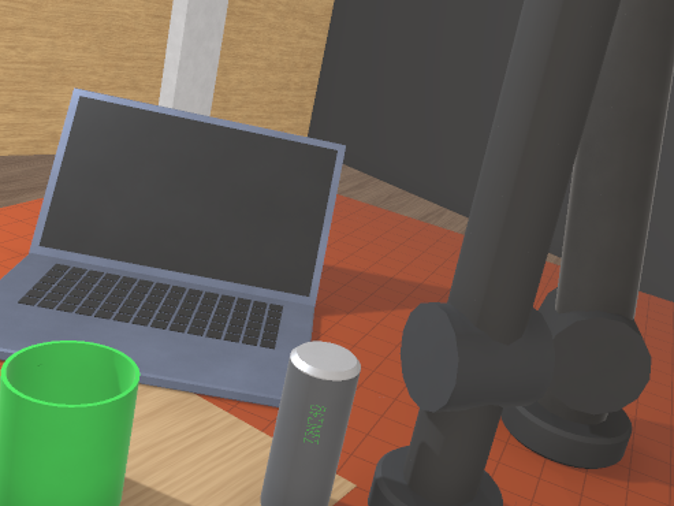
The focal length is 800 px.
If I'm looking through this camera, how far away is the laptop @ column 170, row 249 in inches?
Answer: Roughly 38.2 inches
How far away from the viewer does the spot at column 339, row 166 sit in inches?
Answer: Roughly 39.5 inches
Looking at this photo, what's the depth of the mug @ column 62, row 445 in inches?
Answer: Roughly 21.2 inches
